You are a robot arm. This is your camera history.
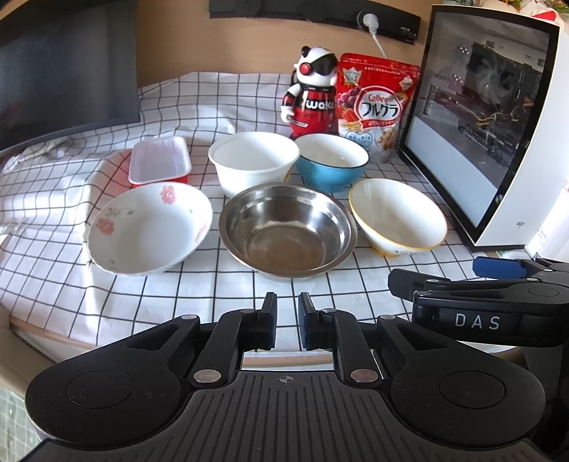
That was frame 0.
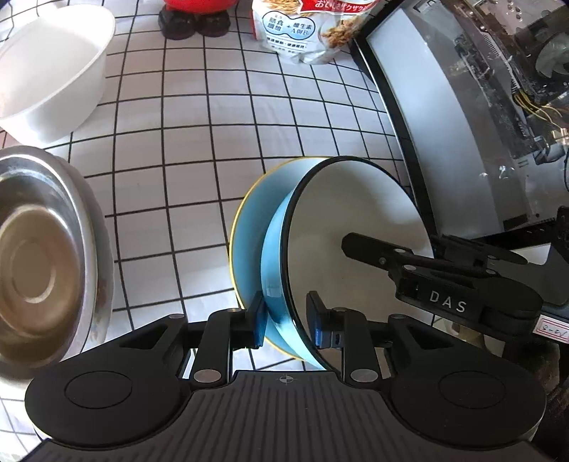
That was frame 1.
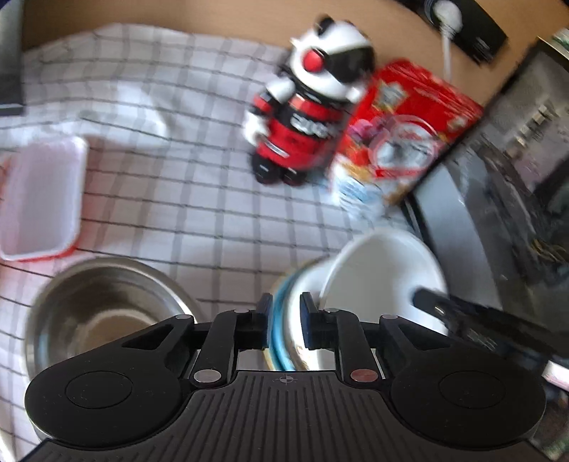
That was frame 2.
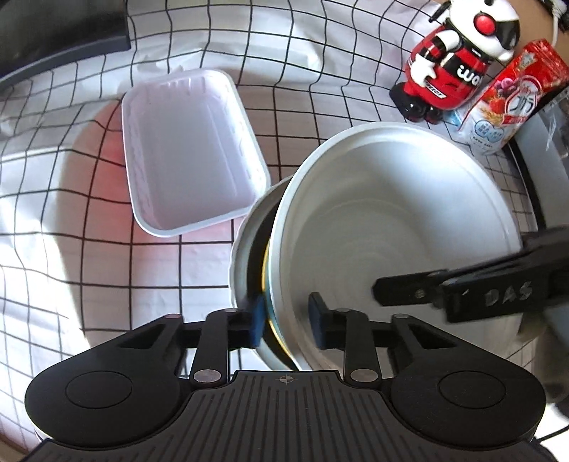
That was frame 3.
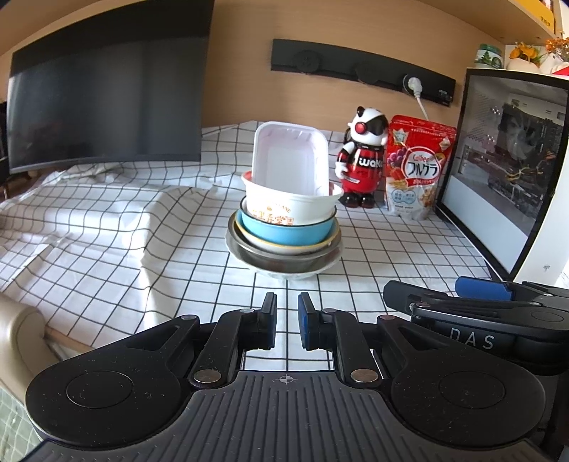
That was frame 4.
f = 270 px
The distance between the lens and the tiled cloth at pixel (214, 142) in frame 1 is 237 mm.
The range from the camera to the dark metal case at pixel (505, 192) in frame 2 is 300 mm.
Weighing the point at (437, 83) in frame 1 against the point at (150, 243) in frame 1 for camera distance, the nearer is the point at (150, 243) in frame 1.
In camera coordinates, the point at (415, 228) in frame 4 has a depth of 569 mm.
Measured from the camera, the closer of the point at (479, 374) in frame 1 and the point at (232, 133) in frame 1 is the point at (479, 374) in frame 1.
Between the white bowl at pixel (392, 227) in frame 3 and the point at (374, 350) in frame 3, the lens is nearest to the point at (374, 350) in frame 3.
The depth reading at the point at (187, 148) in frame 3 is 242 mm.
